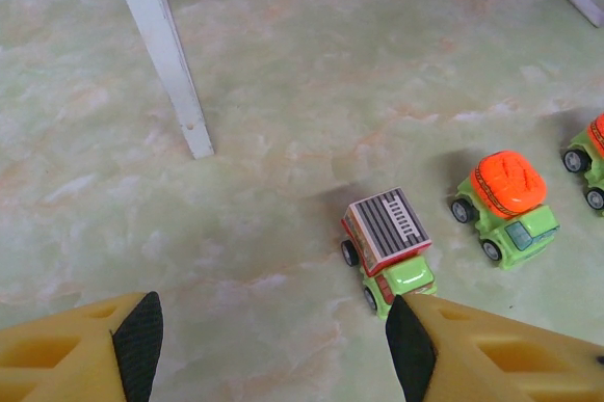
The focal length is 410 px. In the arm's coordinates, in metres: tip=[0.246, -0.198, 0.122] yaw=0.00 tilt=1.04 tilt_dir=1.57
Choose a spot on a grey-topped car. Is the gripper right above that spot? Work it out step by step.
Grey-topped car: at (388, 246)
Spot straight below the gripper: (278, 344)
Gap right in the image ≈ 0.046 m
Gap up in the image ≈ 0.034 m
Image right, in the arm's axes = (cos(yaw), sin(yaw)) = (cos(0.00), sin(0.00)) = (1.000, 0.000)
Image up, in the arm's axes = (-sin(yaw), cos(yaw)) = (0.000, 1.000)
Move = gap right × image right + gap up × image up = 0.046 × (1.000, 0.000) + 0.034 × (0.000, 1.000) = (0.046, 0.034) m
Target = tip + move = (0.246, -0.198) + (0.046, 0.034) = (0.292, -0.164) m
Distance to move = √(0.046² + 0.034²) = 0.057 m
Lined up (within 0.02 m)? 0.057 ≥ 0.02, so no
